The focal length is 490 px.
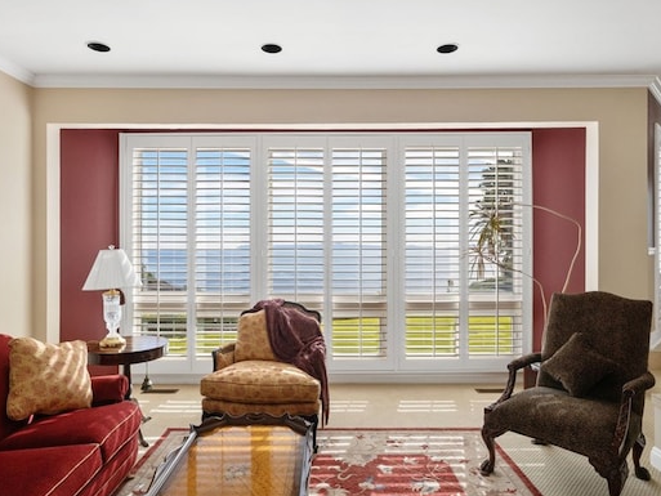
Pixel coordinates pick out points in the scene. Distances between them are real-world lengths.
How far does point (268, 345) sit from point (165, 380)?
168 centimetres

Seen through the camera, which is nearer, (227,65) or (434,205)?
(227,65)

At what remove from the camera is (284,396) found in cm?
326

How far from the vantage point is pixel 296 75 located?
4.30 metres

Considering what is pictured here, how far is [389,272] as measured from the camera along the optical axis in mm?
4925

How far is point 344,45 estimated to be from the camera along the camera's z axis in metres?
3.68

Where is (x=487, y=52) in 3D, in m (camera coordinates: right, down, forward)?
(1.21, -1.51, 3.83)

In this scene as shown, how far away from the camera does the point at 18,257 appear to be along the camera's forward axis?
13.3 ft

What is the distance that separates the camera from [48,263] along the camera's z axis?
14.1 feet

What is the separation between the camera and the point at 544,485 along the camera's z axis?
2.87 metres

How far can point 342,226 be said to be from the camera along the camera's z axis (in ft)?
16.0

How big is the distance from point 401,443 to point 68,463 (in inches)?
86.1

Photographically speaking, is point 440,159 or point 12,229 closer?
point 12,229

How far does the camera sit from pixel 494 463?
3015mm

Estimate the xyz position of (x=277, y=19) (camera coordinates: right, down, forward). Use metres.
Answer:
(-0.36, -1.52, 3.27)

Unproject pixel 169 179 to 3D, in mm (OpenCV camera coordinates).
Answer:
(-1621, -685, 4859)

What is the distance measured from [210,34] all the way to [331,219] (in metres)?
2.07

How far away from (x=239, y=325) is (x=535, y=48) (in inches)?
124

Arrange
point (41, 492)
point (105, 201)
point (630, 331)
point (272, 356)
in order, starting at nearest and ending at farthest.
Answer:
point (41, 492) → point (630, 331) → point (272, 356) → point (105, 201)

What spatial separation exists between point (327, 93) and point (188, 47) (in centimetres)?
127

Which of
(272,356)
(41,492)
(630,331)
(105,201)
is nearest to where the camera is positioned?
(41,492)

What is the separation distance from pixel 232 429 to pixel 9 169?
2.96 m

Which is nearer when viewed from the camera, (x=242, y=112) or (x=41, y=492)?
(x=41, y=492)
